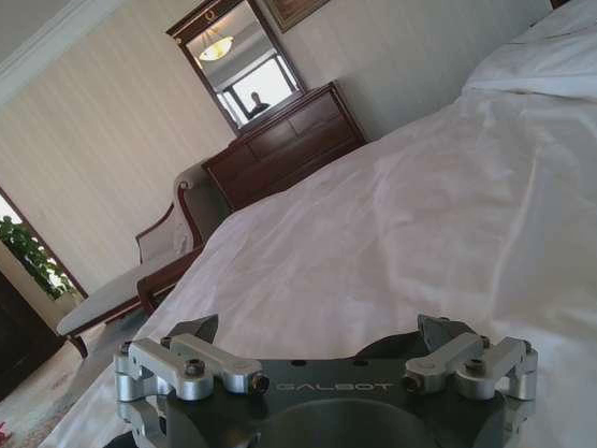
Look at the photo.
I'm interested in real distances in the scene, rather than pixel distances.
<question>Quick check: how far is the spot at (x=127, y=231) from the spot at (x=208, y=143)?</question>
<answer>~1.24 meters</answer>
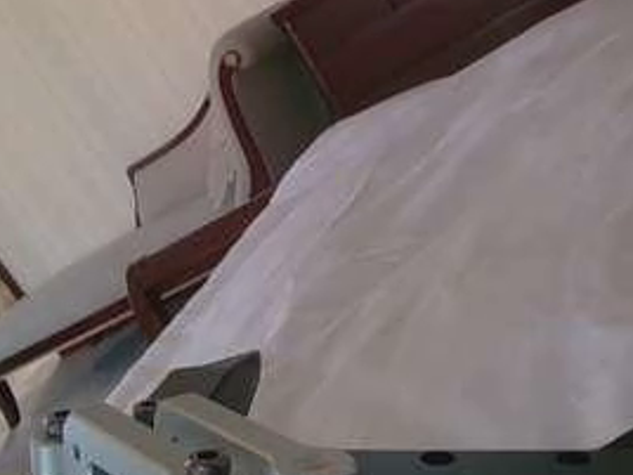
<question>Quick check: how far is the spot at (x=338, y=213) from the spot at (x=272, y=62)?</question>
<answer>~2.33 meters</answer>
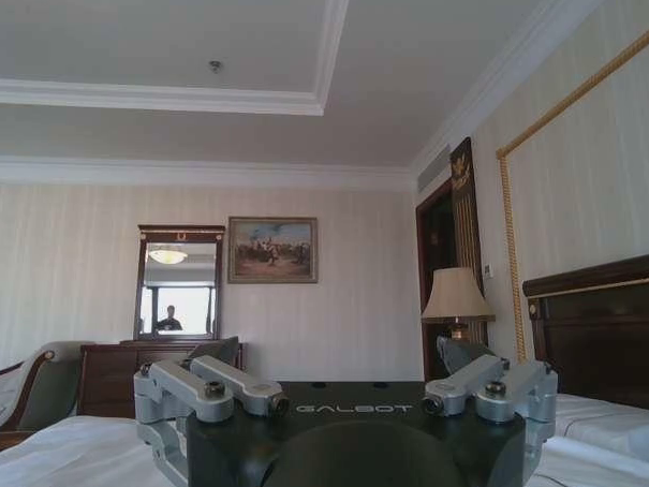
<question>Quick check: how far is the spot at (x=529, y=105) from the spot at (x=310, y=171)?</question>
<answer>~2.13 meters</answer>
